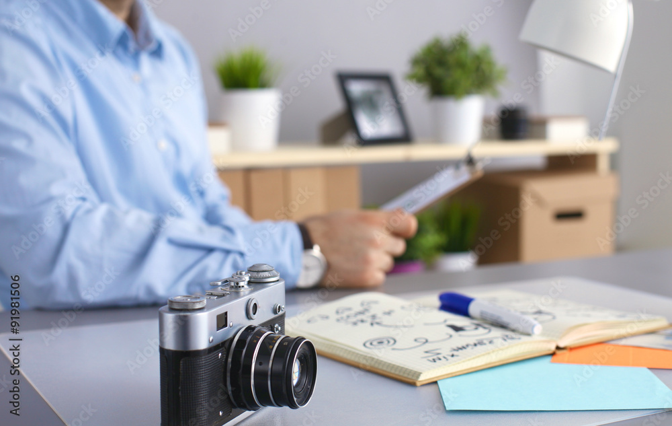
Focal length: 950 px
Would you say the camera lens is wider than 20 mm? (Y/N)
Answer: Y.
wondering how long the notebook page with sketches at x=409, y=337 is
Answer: 216 mm or so.
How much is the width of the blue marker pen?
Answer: 14 mm
